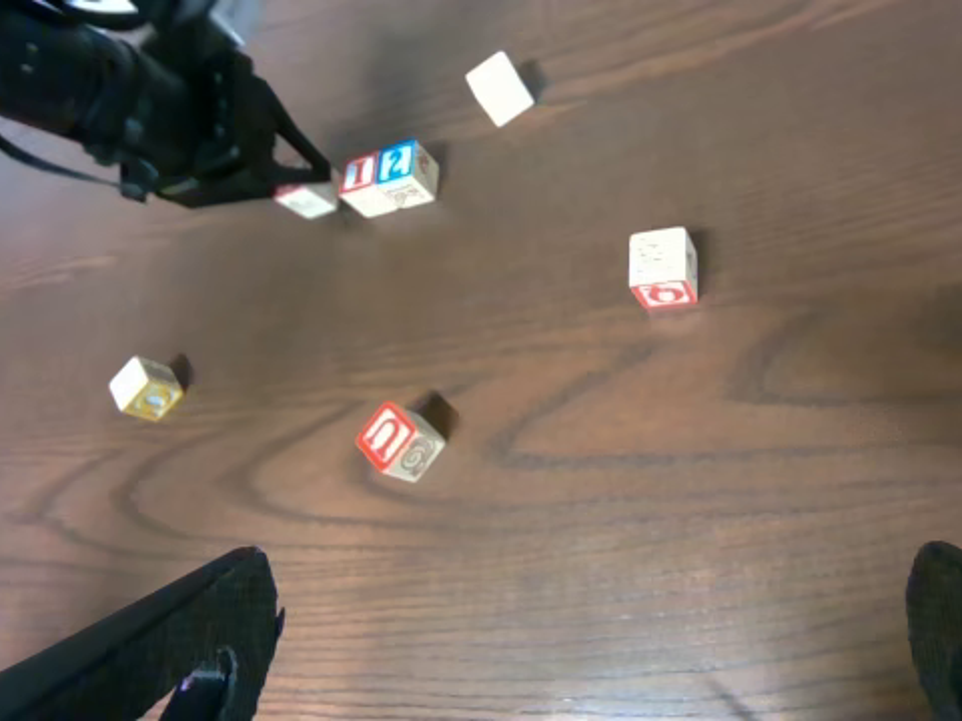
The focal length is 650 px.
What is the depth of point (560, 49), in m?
0.45
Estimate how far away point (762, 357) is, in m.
0.32
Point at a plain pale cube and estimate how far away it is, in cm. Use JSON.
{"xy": [500, 91], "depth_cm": 43.1}
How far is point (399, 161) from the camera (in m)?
0.43
